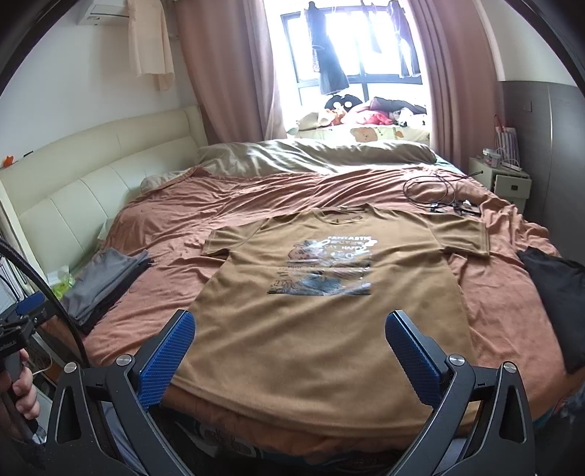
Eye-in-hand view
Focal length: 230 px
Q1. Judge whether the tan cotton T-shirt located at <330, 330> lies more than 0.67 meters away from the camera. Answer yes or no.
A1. No

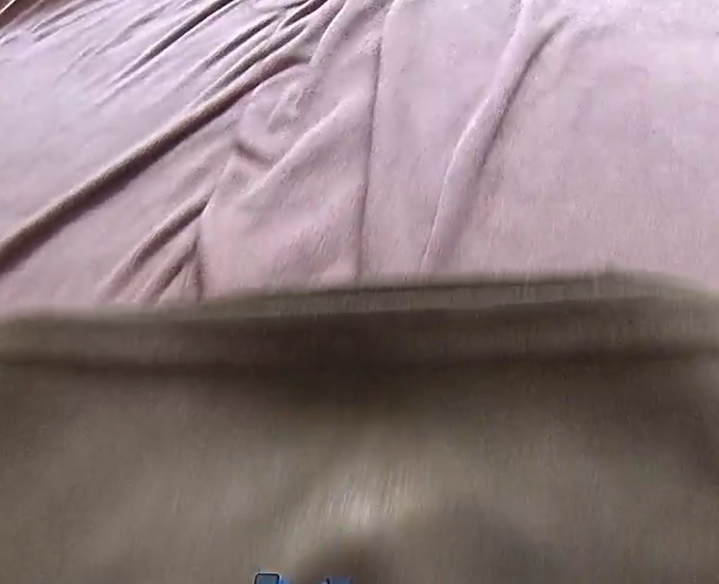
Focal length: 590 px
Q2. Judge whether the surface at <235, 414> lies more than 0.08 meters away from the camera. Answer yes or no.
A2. Yes

